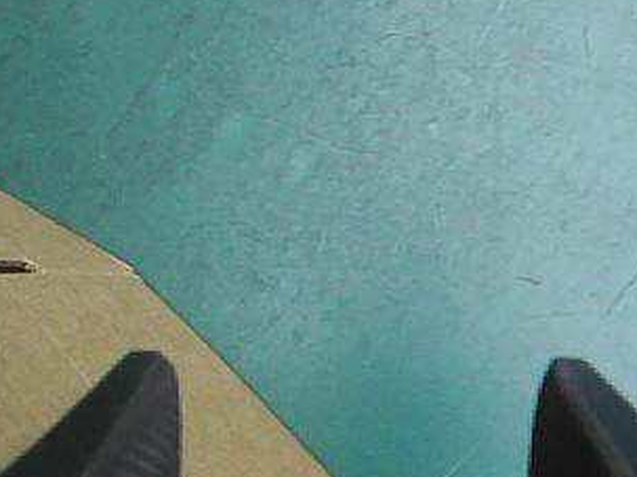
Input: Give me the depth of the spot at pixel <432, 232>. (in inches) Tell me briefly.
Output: Estimated at 10.8 inches.
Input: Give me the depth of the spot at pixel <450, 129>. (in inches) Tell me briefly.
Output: That's 10.9 inches.
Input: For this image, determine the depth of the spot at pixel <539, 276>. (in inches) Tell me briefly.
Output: Around 10.7 inches.
